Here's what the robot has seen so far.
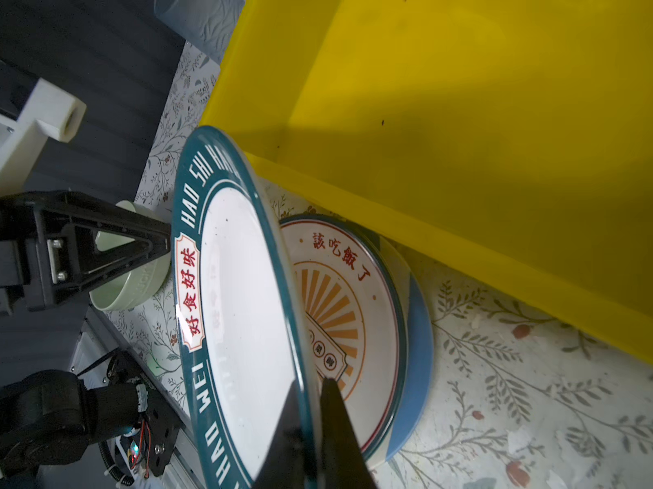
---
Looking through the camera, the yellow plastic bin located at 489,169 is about 208 mm away.
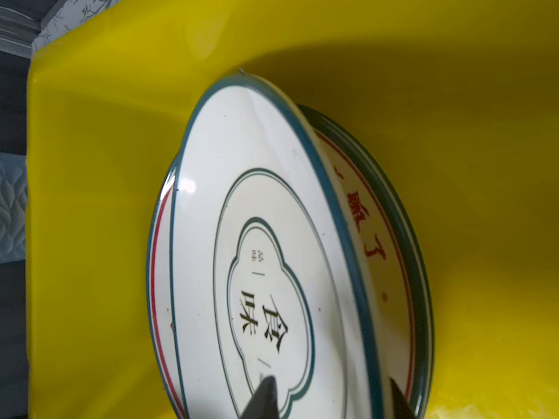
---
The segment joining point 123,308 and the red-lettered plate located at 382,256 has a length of 204 mm.
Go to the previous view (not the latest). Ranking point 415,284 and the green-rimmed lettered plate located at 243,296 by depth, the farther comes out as point 415,284.
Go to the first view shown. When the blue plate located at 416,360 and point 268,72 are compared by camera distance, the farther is point 268,72.
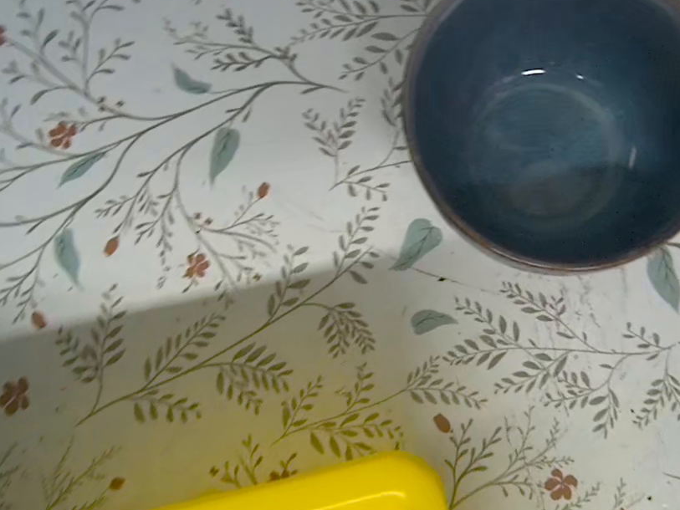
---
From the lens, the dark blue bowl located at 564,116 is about 290 mm away.
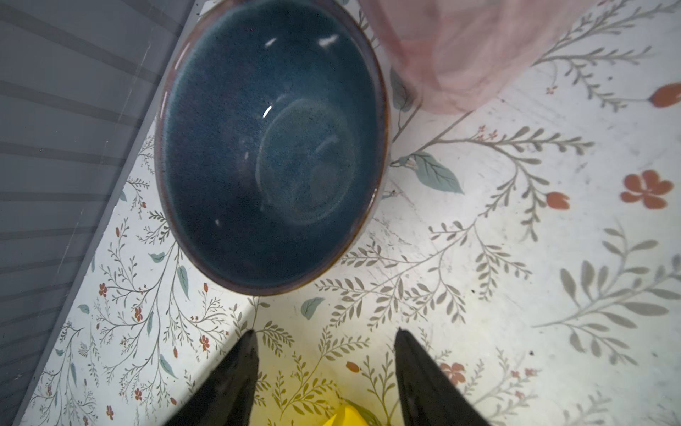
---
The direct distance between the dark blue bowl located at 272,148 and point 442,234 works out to 133 mm.
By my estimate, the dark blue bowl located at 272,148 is 186 mm from the camera.
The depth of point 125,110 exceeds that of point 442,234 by 129 mm.
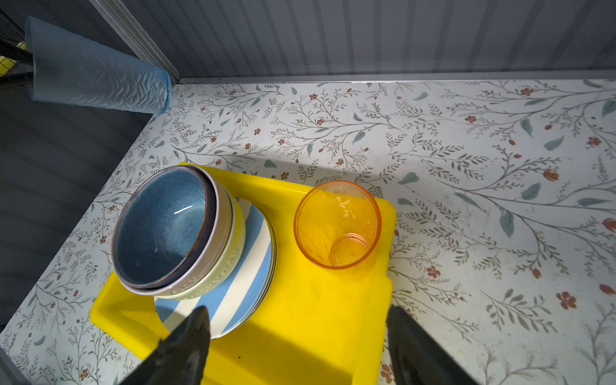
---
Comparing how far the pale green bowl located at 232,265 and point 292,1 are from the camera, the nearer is the pale green bowl located at 232,265.
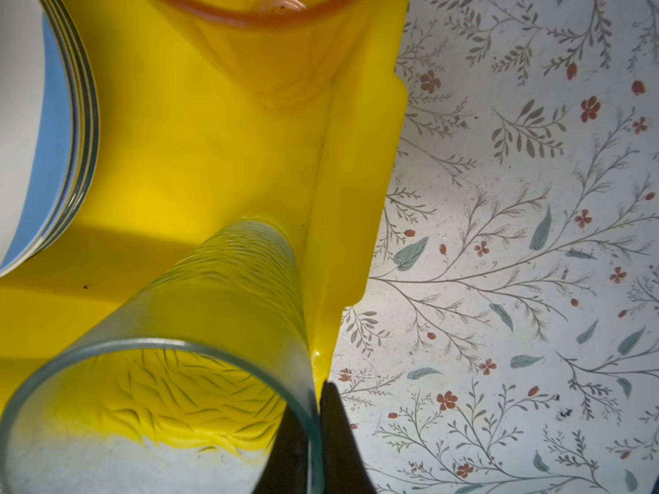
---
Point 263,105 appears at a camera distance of 184 mm.
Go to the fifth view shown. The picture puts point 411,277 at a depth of 312 mm.
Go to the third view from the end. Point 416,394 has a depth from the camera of 76 mm.
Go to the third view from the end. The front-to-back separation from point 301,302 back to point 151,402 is 82 mm.
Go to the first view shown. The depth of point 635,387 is 158 mm.
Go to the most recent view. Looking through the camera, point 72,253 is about 186 mm away.
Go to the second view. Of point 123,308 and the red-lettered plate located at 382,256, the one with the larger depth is point 123,308.
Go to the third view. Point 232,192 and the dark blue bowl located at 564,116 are 185 mm apart.
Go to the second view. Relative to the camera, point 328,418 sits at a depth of 113 mm.
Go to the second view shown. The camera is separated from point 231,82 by 126 mm.
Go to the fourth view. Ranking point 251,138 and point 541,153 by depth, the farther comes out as point 251,138.
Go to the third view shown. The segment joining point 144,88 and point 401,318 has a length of 190 mm.
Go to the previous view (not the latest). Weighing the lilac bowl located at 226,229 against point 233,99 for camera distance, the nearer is the lilac bowl located at 226,229.
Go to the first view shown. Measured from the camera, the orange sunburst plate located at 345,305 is 232 mm away.
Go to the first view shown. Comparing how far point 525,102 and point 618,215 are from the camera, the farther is point 525,102.
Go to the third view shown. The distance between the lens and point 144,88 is 342 mm.
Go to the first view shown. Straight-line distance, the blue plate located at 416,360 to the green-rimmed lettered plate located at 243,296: 134 mm.
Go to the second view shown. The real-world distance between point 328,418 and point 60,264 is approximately 184 mm.
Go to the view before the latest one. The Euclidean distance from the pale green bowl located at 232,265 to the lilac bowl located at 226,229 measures 50 mm.
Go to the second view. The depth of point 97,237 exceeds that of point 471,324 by 105 mm.
